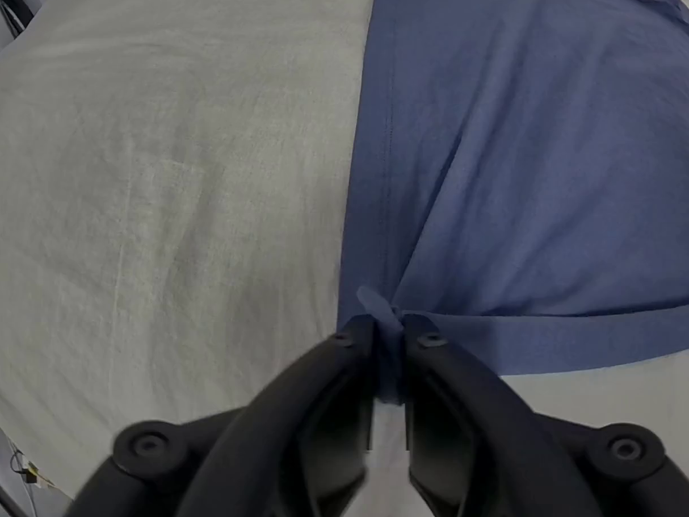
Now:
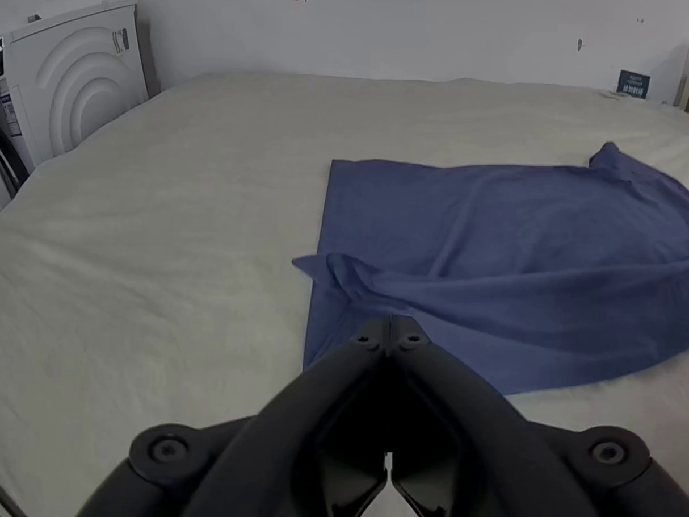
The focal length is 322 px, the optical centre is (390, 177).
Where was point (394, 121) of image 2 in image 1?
out of view
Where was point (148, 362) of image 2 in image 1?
[152, 101]
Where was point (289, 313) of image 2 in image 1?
[341, 34]
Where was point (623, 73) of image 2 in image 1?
out of view
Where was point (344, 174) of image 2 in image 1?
out of view
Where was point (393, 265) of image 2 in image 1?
[463, 9]
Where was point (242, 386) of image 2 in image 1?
[275, 103]
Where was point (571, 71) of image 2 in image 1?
out of view
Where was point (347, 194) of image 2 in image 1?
out of view
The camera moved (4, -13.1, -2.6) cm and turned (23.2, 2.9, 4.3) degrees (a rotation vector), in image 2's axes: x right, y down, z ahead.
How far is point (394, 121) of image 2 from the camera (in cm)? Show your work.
Match in image 1: out of view, so can't triangulate
Estimated depth ~ 65.3 cm
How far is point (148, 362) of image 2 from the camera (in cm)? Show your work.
Match in image 1: (152, 101)
Lens distortion: too large to triangulate
Estimated depth ~ 20.2 cm
